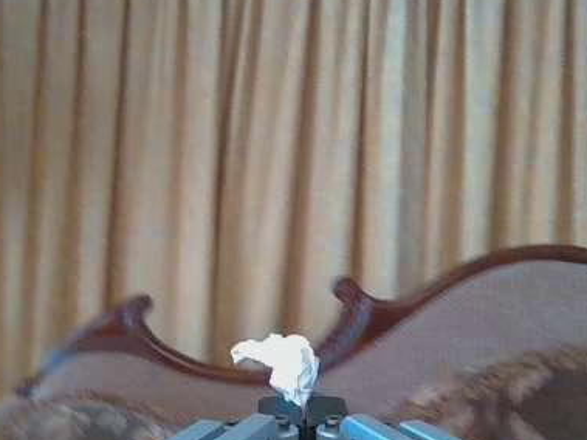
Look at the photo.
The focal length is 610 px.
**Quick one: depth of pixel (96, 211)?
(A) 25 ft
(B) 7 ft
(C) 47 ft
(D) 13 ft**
(B)

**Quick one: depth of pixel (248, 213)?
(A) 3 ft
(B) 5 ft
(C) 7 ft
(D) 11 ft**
(C)

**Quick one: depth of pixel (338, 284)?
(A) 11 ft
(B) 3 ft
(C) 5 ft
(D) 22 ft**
(C)

